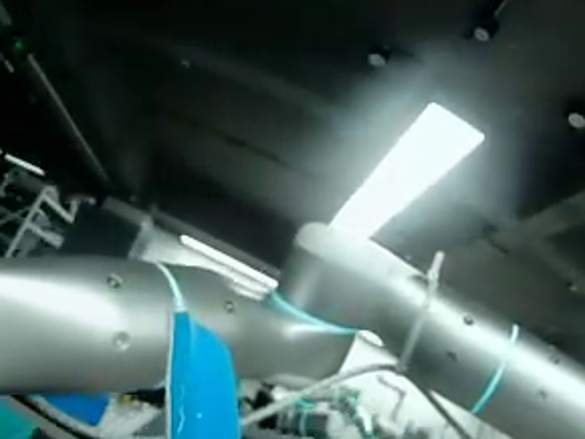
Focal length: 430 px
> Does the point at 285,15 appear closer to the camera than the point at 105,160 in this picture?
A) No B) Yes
B)
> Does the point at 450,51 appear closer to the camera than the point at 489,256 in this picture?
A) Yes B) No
A)
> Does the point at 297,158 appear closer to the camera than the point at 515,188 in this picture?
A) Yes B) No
B)
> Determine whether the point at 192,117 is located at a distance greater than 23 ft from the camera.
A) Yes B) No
B)
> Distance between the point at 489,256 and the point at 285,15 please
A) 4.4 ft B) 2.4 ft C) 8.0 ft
C)
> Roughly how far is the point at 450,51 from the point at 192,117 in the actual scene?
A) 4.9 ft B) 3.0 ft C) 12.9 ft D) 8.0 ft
D)
